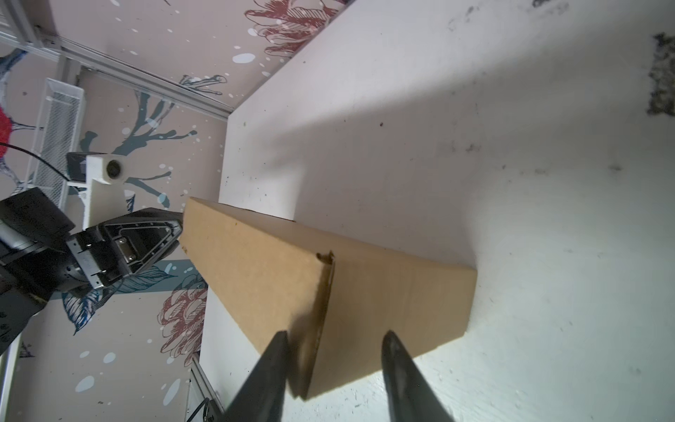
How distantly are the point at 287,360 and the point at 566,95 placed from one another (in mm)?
232

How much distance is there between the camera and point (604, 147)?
5.86 inches

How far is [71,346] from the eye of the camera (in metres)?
0.573

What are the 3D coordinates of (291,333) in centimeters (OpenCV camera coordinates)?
(-1.7, 4.6, 9.2)

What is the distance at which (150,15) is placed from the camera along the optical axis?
1.551ft

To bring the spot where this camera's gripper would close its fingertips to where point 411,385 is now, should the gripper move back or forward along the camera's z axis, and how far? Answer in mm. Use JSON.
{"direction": "back", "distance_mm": 27}

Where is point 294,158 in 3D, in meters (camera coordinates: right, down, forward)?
(-0.075, -0.081, 0.426)

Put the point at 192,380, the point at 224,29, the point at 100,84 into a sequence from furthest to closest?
the point at 192,380 → the point at 100,84 → the point at 224,29

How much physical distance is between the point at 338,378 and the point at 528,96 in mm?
222

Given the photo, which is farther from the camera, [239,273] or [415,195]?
[415,195]

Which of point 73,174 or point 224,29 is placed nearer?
point 73,174

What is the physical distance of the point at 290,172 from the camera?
1.414 feet

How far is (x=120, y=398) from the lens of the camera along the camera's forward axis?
0.630 m

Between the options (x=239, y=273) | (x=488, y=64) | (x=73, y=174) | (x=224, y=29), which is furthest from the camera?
(x=224, y=29)

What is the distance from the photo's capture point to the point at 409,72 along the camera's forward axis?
0.866 feet

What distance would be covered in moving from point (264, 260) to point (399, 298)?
0.224 ft

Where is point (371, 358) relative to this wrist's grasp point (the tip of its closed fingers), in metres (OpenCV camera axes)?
(0.017, 0.013, 0.012)

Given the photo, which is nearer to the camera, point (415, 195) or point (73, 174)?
point (415, 195)

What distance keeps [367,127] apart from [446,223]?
152 mm

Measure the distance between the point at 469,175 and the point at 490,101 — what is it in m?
0.060

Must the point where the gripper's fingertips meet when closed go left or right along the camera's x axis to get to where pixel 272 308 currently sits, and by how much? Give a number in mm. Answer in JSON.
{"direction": "left", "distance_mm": 27}

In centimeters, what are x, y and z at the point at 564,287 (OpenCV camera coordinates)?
(14.9, 4.9, 15.4)

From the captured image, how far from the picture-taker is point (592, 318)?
0.472 ft

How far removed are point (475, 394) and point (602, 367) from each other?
0.081m

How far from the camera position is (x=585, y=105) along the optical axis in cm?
15.7

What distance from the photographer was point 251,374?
0.232 ft

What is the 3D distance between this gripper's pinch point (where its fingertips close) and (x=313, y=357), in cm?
1.3
